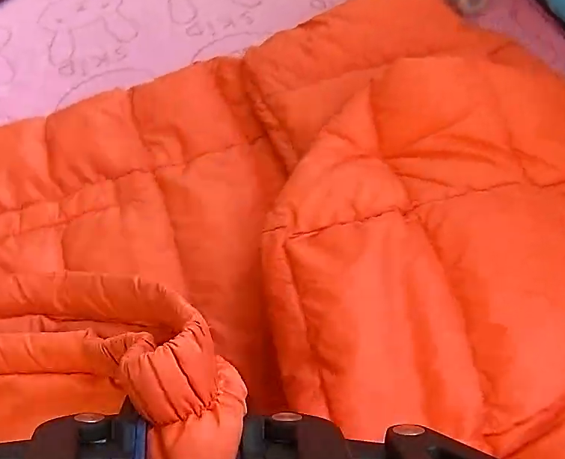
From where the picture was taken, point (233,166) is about 30 cm away.
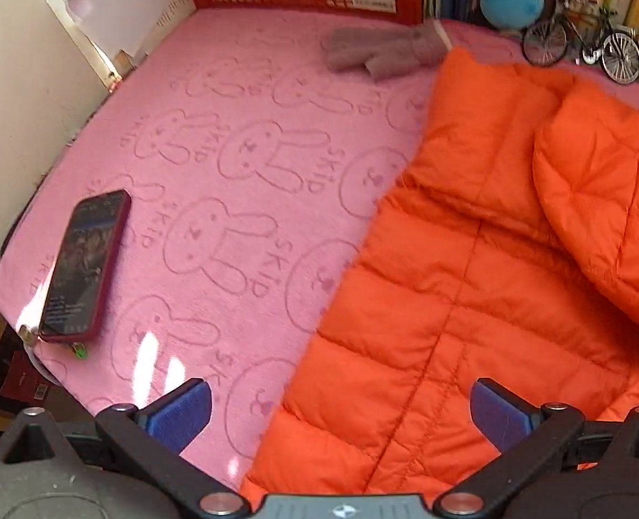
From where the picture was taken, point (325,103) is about 39 cm away.
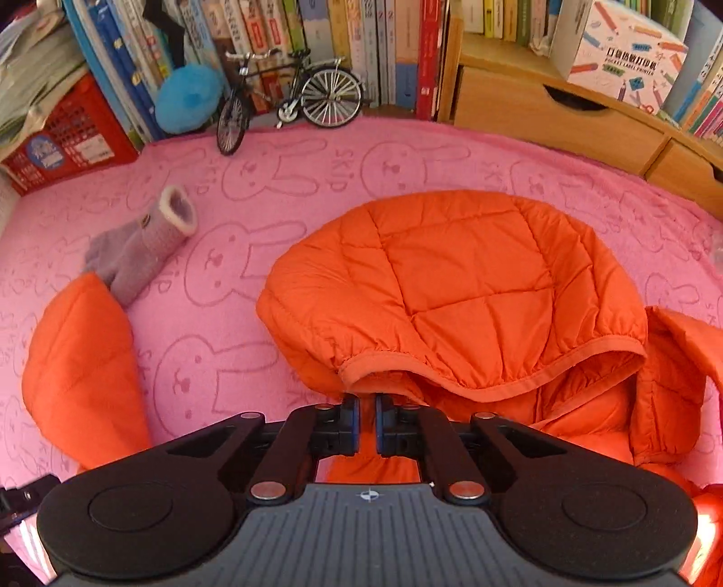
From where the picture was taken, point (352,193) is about 27 cm away.
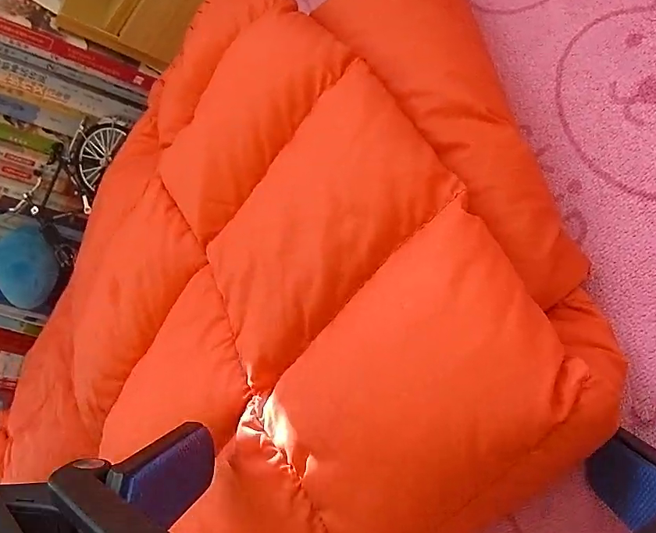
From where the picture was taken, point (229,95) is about 18 cm away.
